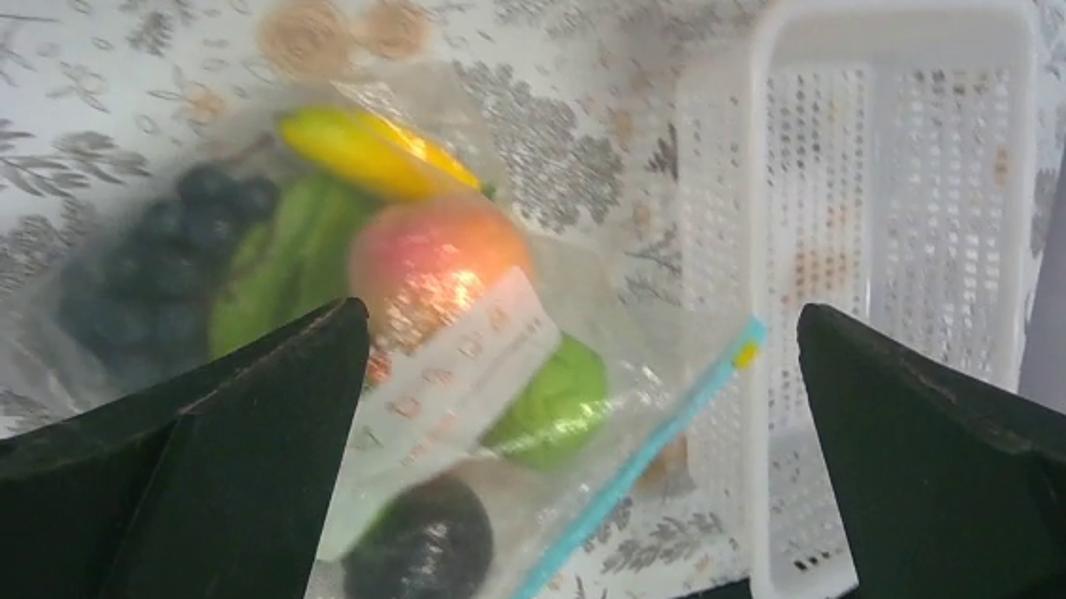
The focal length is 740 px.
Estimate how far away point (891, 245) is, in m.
0.571
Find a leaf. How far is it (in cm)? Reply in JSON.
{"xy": [283, 268], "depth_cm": 29.4}
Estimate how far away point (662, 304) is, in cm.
46.9
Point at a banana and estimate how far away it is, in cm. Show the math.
Location: (368, 151)
Edges: (290, 114), (454, 191)
Span in the image = √((454 - 290)² + (191 - 114)²) = 181 px
Actual span ≈ 7.0 cm
Depth = focal length × actual span / span in the image = 740 × 7.0 / 181 = 28.6 cm
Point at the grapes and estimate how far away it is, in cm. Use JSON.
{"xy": [157, 270], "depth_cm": 26.2}
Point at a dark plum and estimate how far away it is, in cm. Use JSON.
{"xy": [419, 550], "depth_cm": 28.9}
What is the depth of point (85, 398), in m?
0.263
